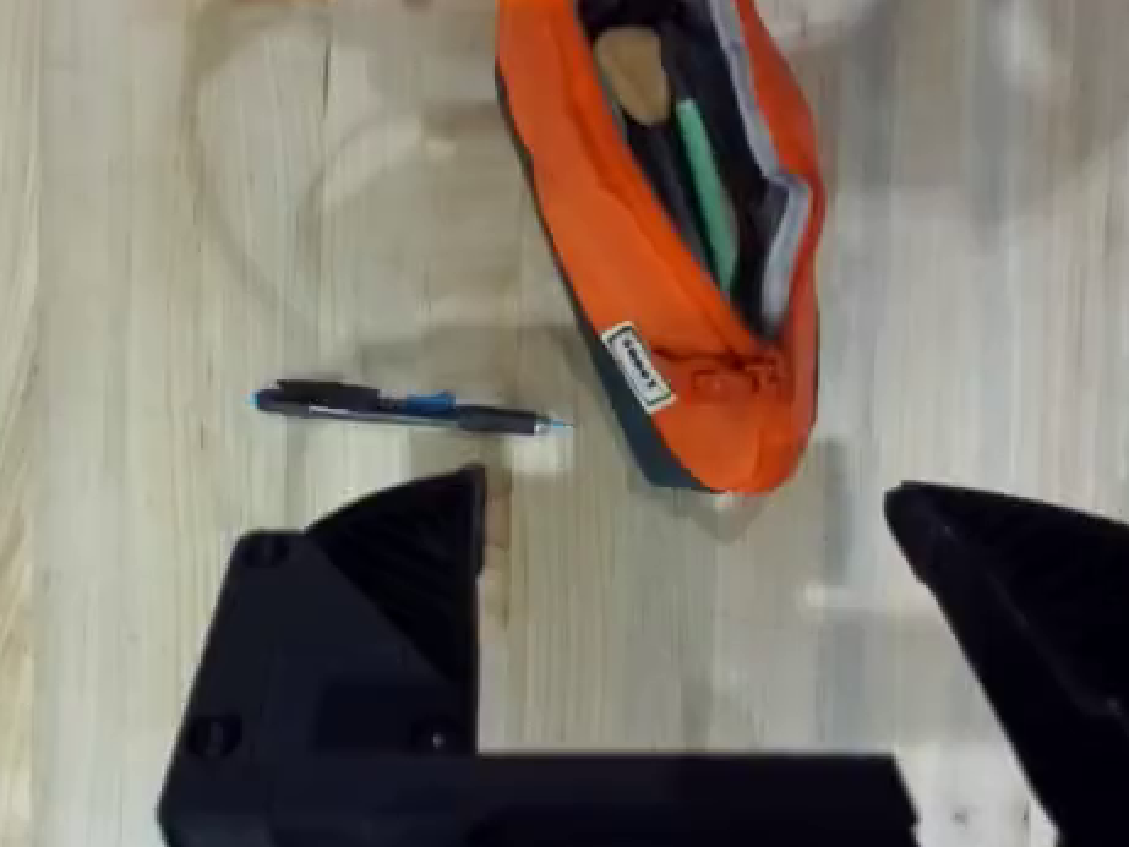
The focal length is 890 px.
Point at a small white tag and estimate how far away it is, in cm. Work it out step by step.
Position in the image: (633, 356)
Opposite edges: (615, 328), (663, 408)
Apparent span = √((663 − 615)² + (408 − 328)²) = 93 px
True span ≈ 3.7 cm
Distance = focal length × true span / apparent span = 890 × 3.7 / 93 = 35.4 cm
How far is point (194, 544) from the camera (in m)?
0.419
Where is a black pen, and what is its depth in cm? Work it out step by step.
Position in the image: (317, 400)
Opposite edges: (256, 394), (563, 421)
Apparent span = √((563 − 256)² + (421 − 394)²) = 308 px
True span ≈ 14.0 cm
Distance = focal length × true span / apparent span = 890 × 14.0 / 308 = 40.5 cm
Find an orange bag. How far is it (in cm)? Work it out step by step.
Position in the image: (704, 348)
Opposite edges: (559, 269), (820, 184)
Apparent span = √((820 − 559)² + (269 − 184)²) = 274 px
True span ≈ 10.8 cm
Distance = focal length × true span / apparent span = 890 × 10.8 / 274 = 35.1 cm
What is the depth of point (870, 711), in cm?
39.1
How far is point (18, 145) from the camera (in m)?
0.422
